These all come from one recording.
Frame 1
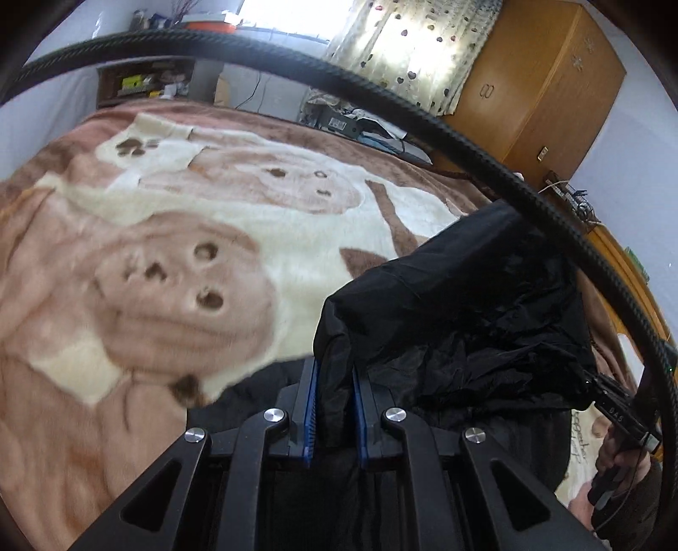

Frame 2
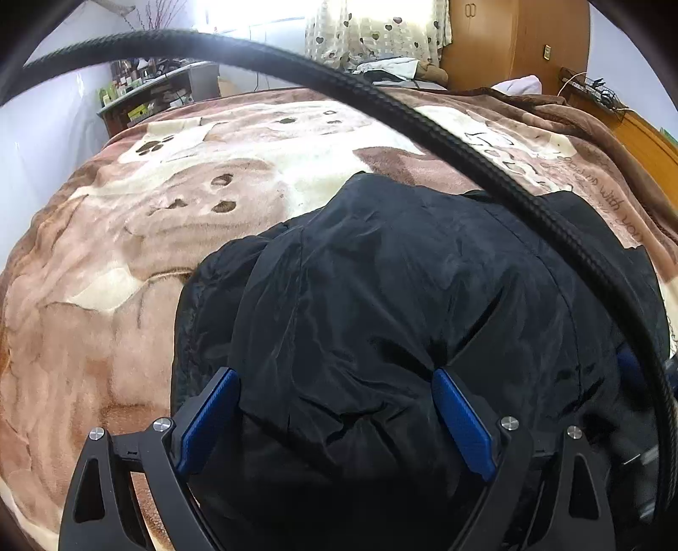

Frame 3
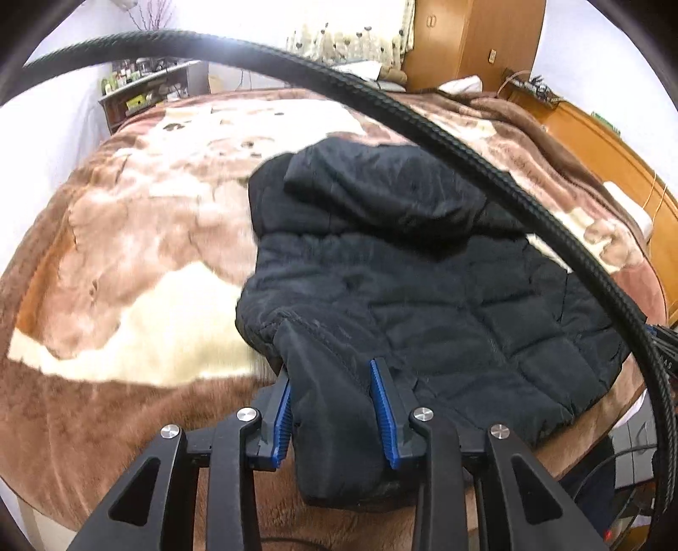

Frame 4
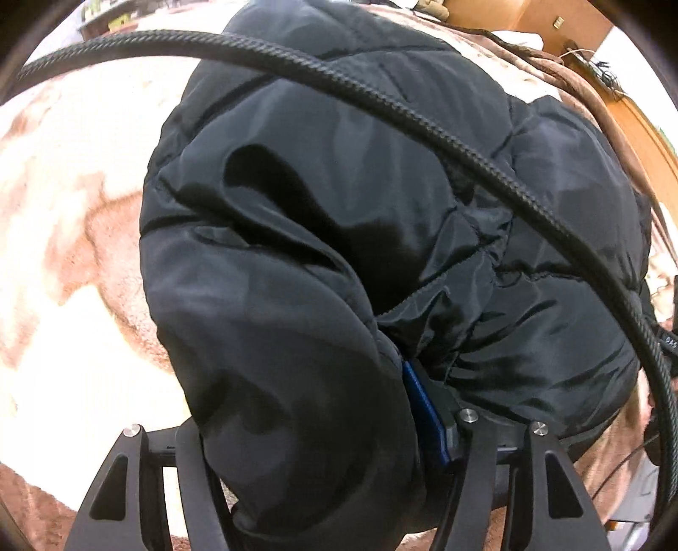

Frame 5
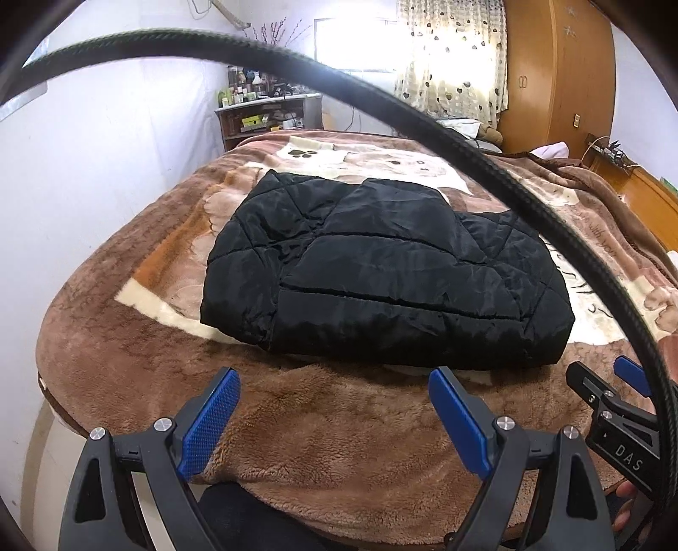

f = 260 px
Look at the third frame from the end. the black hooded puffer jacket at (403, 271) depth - 296 mm
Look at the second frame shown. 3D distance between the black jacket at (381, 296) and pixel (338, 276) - 21 mm
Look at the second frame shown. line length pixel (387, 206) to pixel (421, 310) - 72 mm
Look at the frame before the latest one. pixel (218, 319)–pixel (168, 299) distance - 16 mm
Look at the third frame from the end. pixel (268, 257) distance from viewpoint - 296 mm
